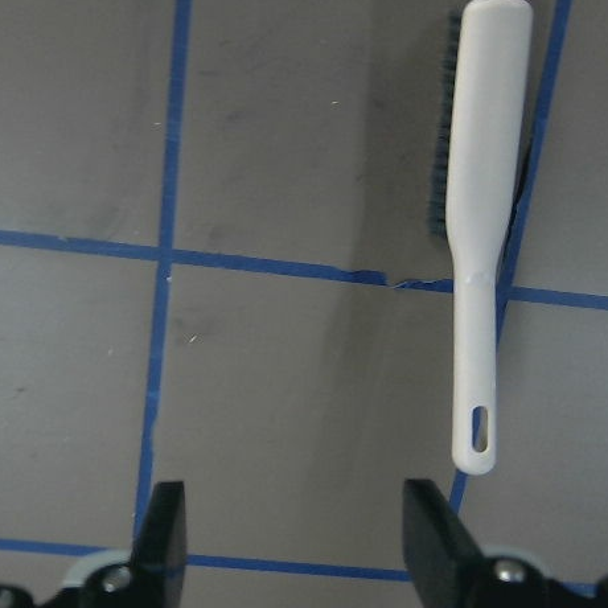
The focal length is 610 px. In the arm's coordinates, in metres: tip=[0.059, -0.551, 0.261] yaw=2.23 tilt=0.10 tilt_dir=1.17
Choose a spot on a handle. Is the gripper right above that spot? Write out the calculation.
Handle: pixel (473, 450)
Going straight down, the gripper lands at: (250, 305)
Gap right in the image ≈ 0.131 m
Gap up in the image ≈ -0.077 m
Image right, in the arm's axes = (cos(yaw), sin(yaw)) = (cos(2.23), sin(2.23)) = (-0.612, 0.790)
Image up, in the arm's axes = (-sin(yaw), cos(yaw)) = (-0.790, -0.612)
Move = gap right · image right + gap up · image up = 0.131 · (-0.612, 0.790) + (-0.077) · (-0.790, -0.612) = (-0.019, 0.151) m
Goal = tip + move = (0.059, -0.551) + (-0.019, 0.151) = (0.040, -0.400) m
Distance to move = √((-0.019)² + 0.151²) = 0.152 m
Lined up (within 0.02 m)? 0.152 ≥ 0.02, so no
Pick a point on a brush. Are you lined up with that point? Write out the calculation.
Brush: pixel (473, 177)
Going straight down, the gripper lands at: (250, 305)
Gap right in the image ≈ 0.130 m
Gap up in the image ≈ 0.084 m
Image right, in the arm's axes = (cos(yaw), sin(yaw)) = (cos(2.23), sin(2.23)) = (-0.612, 0.790)
Image up, in the arm's axes = (-sin(yaw), cos(yaw)) = (-0.790, -0.612)
Move = gap right · image right + gap up · image up = 0.130 · (-0.612, 0.790) + 0.084 · (-0.790, -0.612) = (-0.146, 0.051) m
Goal = tip + move = (0.059, -0.551) + (-0.146, 0.051) = (-0.087, -0.500) m
Distance to move = √((-0.146)² + 0.051²) = 0.155 m
Lined up (within 0.02 m)? 0.155 ≥ 0.02, so no
